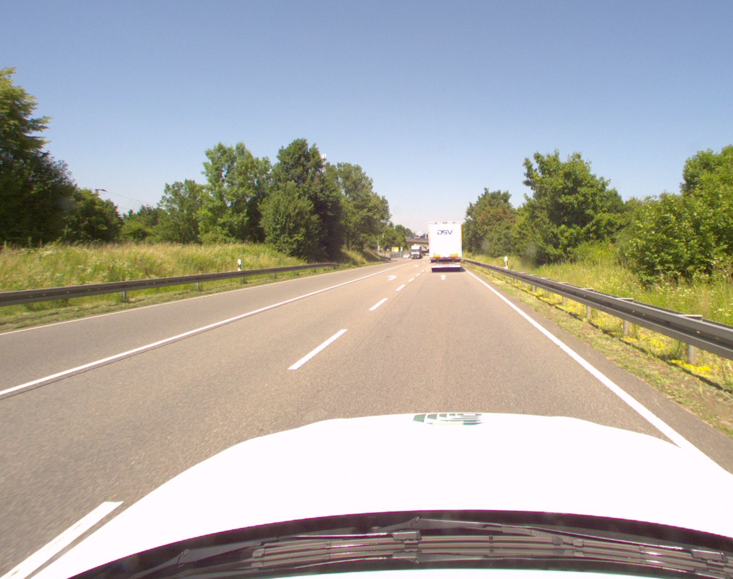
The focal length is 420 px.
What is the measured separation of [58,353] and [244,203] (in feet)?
157

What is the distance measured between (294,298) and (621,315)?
37.4 feet

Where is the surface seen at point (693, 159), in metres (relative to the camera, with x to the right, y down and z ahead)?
(28.15, -10.91, 31.35)

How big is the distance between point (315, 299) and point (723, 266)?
39.3 ft

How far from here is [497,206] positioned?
73481 mm

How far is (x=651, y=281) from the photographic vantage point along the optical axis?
11.5m

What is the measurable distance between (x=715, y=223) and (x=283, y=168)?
44.1 metres

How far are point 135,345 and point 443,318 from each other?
19.4 feet

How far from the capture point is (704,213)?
9626 millimetres

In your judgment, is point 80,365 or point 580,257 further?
point 580,257

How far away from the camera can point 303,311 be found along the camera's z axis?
12.0m

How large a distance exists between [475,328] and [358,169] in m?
66.4

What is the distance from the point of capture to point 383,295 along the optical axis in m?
15.3

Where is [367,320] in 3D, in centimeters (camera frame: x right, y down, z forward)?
(10, 68, 1001)

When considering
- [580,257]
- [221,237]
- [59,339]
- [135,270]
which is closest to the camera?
[59,339]

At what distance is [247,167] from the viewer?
5293 centimetres

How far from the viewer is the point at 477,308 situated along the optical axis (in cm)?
1122

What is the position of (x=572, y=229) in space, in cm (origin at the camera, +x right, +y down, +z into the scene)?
(1195, -335, 2263)

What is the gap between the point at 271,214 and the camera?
139 feet

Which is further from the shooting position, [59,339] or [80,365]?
[59,339]

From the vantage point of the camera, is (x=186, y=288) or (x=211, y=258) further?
(x=211, y=258)

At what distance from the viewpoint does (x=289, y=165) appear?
45844 millimetres

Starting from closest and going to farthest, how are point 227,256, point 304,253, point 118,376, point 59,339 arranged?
point 118,376 → point 59,339 → point 227,256 → point 304,253
